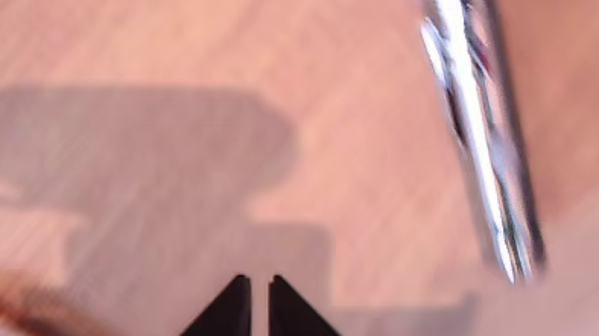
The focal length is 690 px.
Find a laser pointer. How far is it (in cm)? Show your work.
Location: (478, 119)
Opposite edges: (448, 110), (515, 97)
Size in the image = sqrt((515 - 448)^2 + (110 - 97)^2) = 68 px
Physical size: about 2.2 cm
Depth = focal length * physical size / size in the image = 690 * 2.2 / 68 = 22.3 cm
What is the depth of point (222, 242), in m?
0.221
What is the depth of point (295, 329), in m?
0.105
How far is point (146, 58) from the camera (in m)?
0.193
